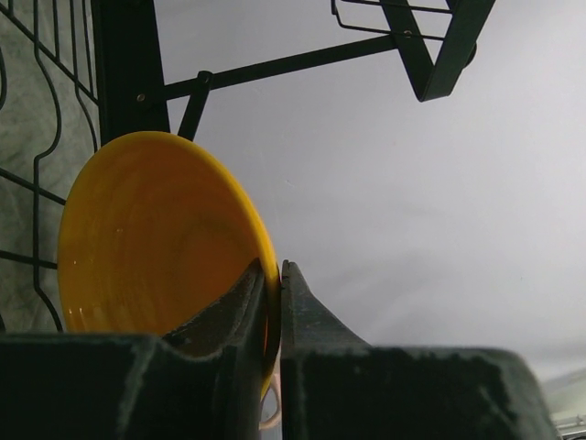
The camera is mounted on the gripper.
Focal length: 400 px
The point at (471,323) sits 0.67 meters from the camera.
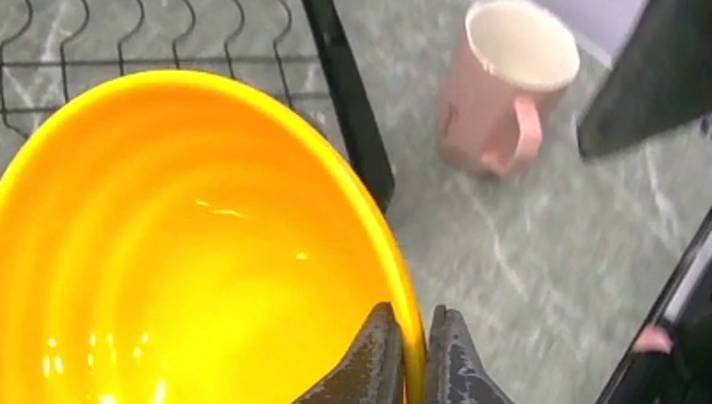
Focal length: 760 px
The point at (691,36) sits 0.22 meters from the camera.
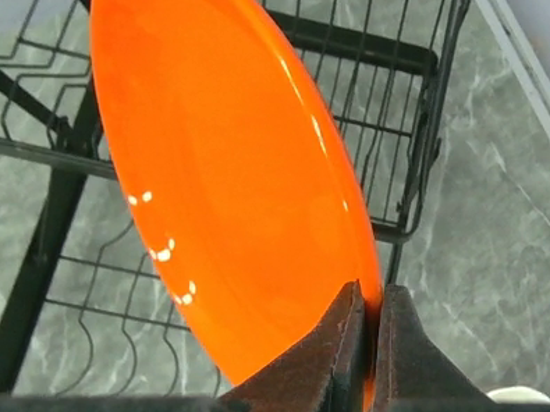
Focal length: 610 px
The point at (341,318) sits 0.12 meters from the camera.
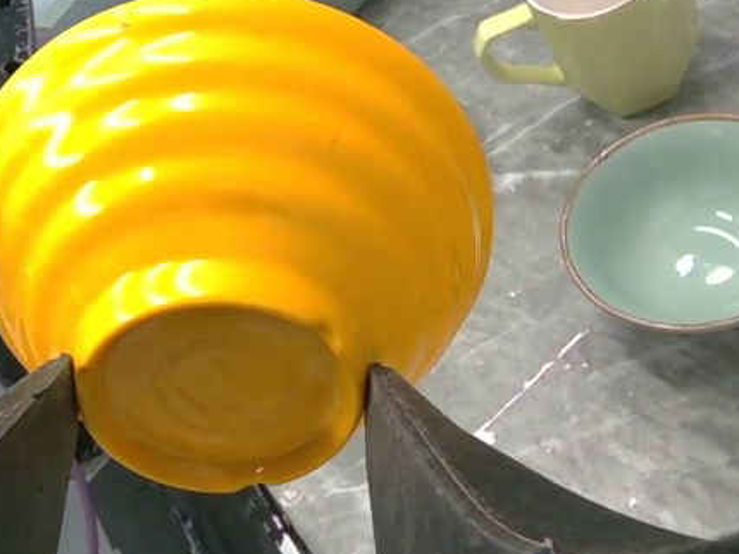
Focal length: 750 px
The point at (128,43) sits 0.14 meters from the camera.
